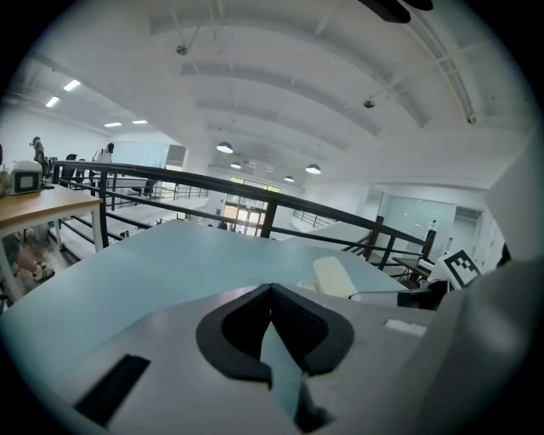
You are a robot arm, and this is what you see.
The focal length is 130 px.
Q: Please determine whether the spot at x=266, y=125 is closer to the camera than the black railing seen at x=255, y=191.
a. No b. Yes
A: a.
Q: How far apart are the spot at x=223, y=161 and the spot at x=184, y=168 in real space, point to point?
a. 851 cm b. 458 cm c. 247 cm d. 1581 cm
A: c.
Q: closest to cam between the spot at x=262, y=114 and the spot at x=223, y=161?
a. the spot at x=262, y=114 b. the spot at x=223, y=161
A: a.
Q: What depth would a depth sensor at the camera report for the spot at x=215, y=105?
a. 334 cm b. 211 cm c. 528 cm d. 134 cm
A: a.
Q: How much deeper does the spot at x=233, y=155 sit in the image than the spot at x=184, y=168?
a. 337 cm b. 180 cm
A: b.
